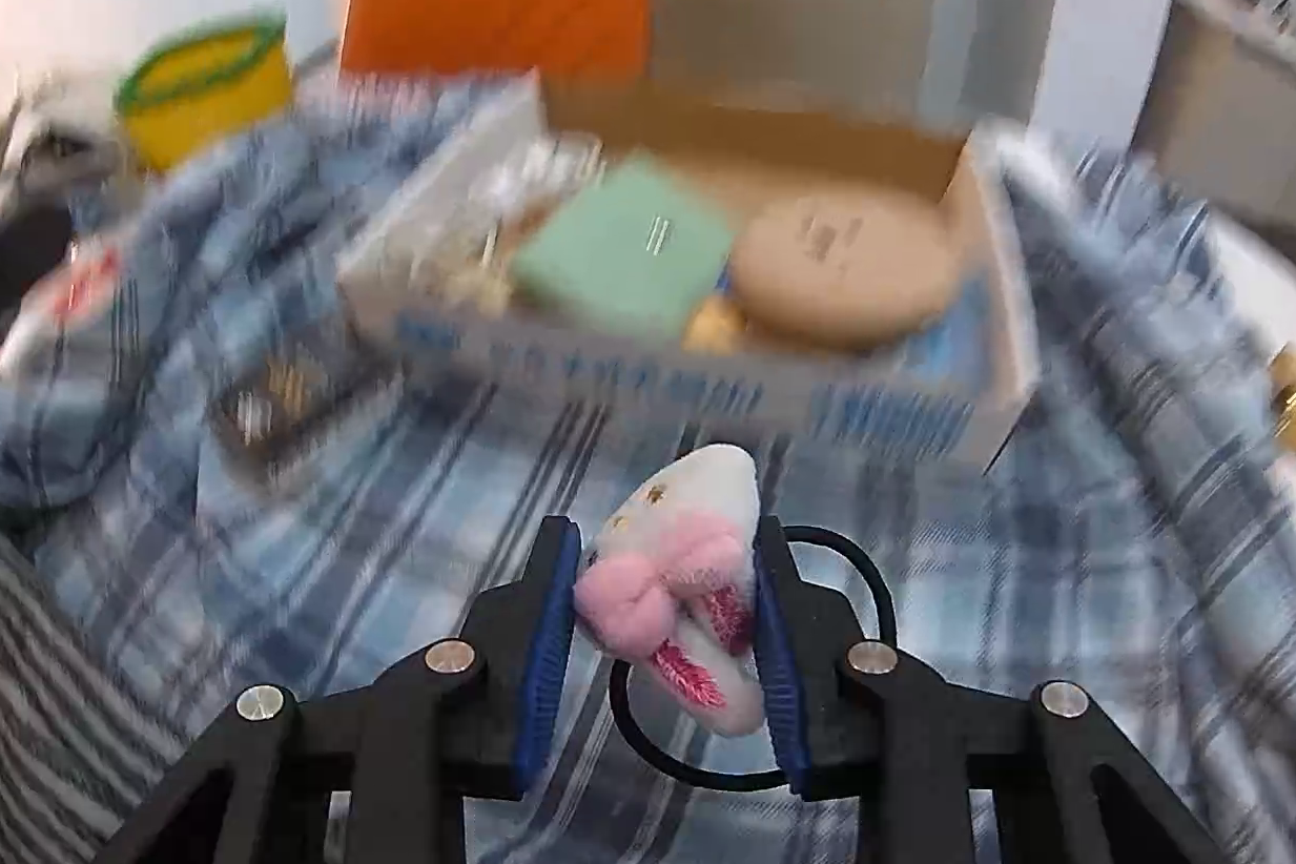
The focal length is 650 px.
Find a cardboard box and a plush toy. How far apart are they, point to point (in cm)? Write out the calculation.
Cardboard box: pixel (908, 405), depth: about 17.9 cm
Plush toy: pixel (662, 595), depth: about 9.7 cm
Offset across the image: about 7.6 cm
Depth offset = 17.9 - 9.7 = 8.2 cm
Total distance = sqrt(offset across the image^2 + depth offset^2) = sqrt(7.6^2 + 8.2^2) = 11.2 cm
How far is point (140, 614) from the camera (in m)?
0.156
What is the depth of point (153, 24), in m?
1.781
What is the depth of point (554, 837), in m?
0.120
